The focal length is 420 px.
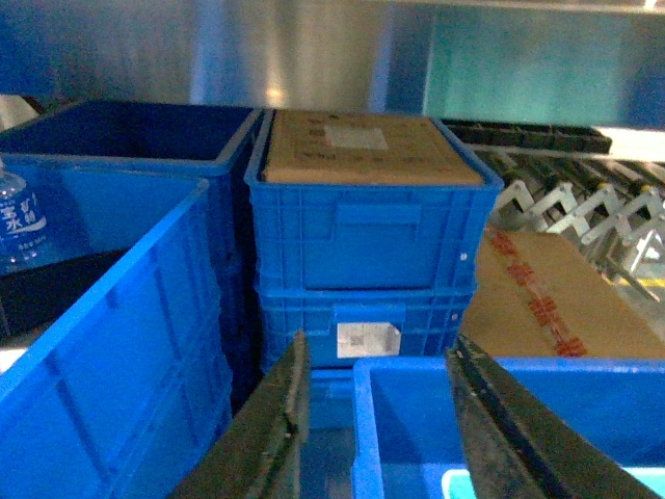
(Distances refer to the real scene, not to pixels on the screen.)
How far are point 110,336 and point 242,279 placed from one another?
1.035 ft

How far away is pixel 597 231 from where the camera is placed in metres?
1.073

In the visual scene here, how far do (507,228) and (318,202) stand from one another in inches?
27.99

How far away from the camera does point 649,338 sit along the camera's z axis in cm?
75.4

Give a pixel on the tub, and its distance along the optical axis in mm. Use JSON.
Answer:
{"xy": [457, 481], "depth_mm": 394}

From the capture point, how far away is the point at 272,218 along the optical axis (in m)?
0.515

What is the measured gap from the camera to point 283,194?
499 millimetres

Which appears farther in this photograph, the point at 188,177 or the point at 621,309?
the point at 621,309

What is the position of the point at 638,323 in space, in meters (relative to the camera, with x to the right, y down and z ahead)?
(0.557, 0.121, 0.785)

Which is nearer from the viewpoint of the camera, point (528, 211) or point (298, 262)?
point (298, 262)

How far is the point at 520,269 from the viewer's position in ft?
2.964

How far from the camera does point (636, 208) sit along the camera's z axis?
1042mm

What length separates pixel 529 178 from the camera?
41.70 inches

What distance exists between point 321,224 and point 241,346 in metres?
0.275

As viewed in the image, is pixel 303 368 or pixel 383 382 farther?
pixel 383 382

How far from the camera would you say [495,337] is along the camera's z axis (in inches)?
28.47

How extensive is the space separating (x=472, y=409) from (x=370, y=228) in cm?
45.4

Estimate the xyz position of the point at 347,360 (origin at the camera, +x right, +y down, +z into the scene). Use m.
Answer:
(0.009, 0.156, 0.651)
